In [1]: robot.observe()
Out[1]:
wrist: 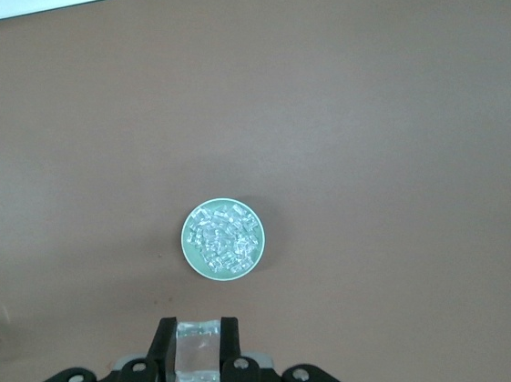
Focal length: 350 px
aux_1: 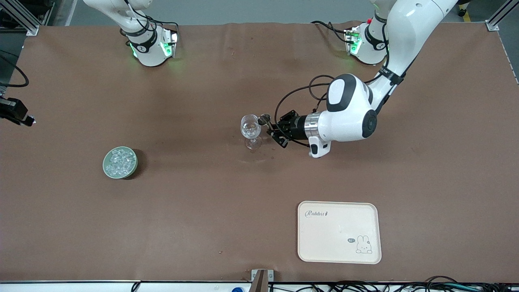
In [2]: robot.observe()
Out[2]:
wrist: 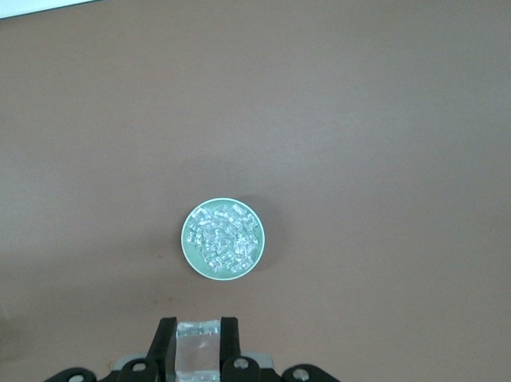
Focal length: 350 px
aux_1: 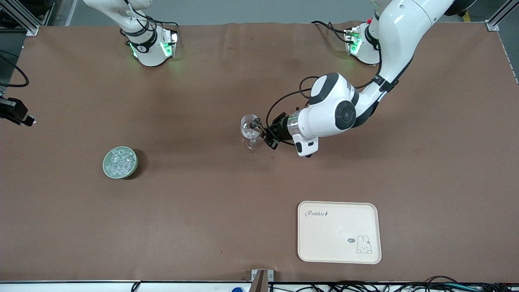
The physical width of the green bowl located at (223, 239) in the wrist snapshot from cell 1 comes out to thirteen centimetres.
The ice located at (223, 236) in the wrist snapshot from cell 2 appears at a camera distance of fifty-eight centimetres.
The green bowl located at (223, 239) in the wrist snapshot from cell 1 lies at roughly fifty-eight centimetres from the camera.
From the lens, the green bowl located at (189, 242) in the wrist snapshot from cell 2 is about fifty-eight centimetres away.
